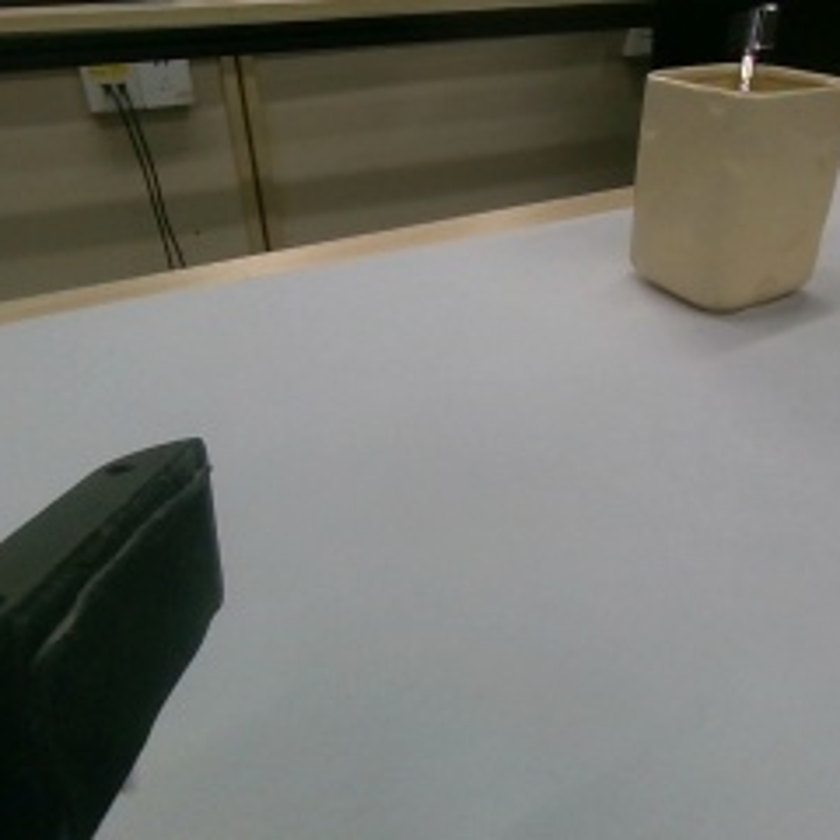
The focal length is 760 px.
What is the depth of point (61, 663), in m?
0.061
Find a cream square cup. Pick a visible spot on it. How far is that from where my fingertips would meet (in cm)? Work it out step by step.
Where the fingertips would meet: at (549, 471), depth ≈ 11.4 cm
Cream square cup: at (736, 148), depth ≈ 34.7 cm
Ahead = object depth − fingertip depth = 34.7 − 11.4 = 23.3 cm
Right of the fingertips ≈ 10.6 cm
Down from the fingertips ≈ -13.2 cm
Total distance = √(ahead² + right² + down²) = √(23.3² + 10.6² + (-13.2)²) = 28.8 cm
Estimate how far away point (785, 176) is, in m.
0.357
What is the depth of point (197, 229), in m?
1.460
